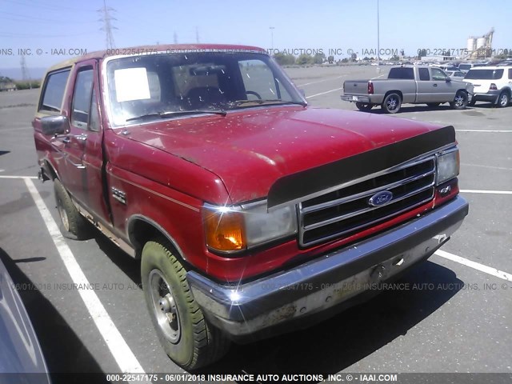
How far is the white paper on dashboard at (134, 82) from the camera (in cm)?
341.4
